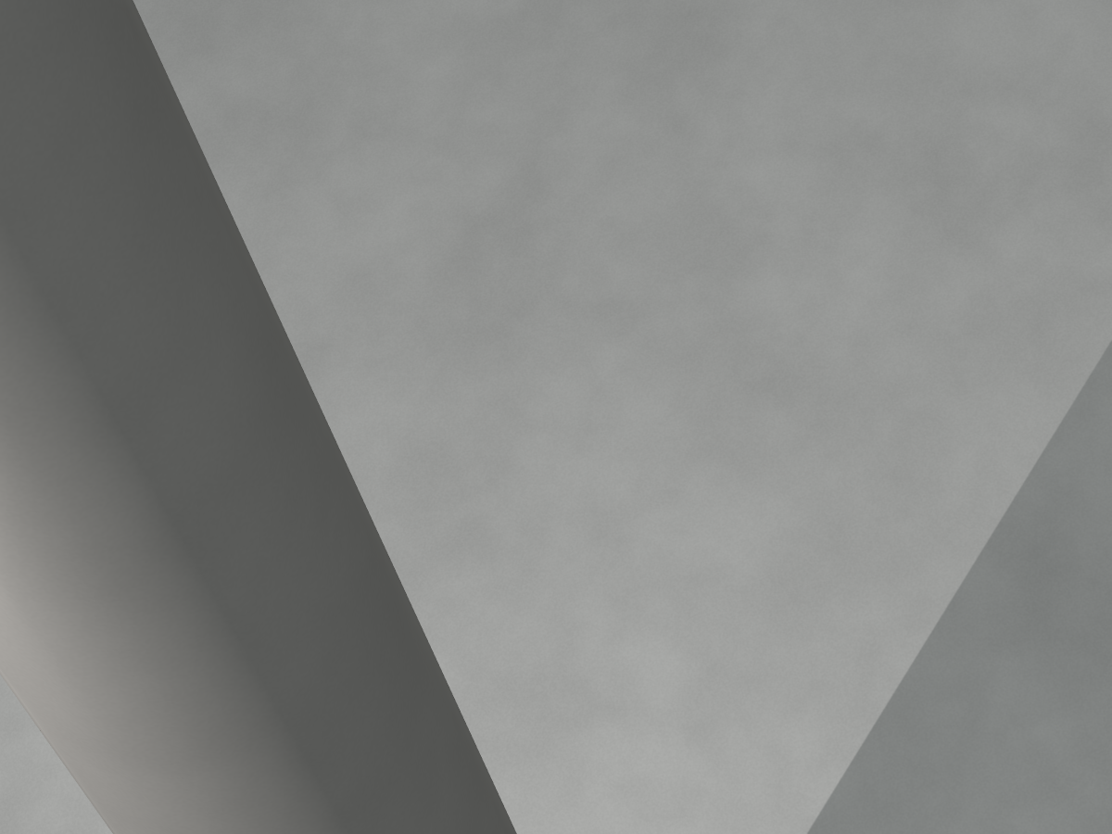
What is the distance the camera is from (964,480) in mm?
906

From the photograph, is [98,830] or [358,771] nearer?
[358,771]

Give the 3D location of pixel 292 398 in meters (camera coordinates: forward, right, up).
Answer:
(0.438, -0.040, 0.003)

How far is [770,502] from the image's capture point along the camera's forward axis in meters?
0.919

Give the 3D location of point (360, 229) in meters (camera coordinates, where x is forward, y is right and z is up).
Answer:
(1.004, -0.068, 0.065)

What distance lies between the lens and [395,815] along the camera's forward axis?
1.664 feet

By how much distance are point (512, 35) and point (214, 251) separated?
2.066ft

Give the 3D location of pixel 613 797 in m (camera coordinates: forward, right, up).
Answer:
(0.887, 0.018, -0.117)

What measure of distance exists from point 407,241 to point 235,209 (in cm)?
6.7

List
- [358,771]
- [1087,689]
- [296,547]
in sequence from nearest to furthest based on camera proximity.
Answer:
[296,547], [358,771], [1087,689]

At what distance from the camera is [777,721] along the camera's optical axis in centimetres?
88.5

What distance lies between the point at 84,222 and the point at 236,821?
5.68 inches

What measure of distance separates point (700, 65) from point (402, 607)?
1.737 feet

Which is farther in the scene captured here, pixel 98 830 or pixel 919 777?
pixel 98 830

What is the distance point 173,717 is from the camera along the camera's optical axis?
1.493 ft

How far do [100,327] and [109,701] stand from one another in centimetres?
8.7

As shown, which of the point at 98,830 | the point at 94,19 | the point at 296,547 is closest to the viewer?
the point at 94,19

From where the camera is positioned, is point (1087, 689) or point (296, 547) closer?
point (296, 547)

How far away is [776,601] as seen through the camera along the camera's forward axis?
2.963 ft

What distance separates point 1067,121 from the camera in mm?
955

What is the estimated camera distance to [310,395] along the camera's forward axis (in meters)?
0.459

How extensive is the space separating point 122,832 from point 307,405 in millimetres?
97

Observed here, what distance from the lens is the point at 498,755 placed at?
0.903 meters
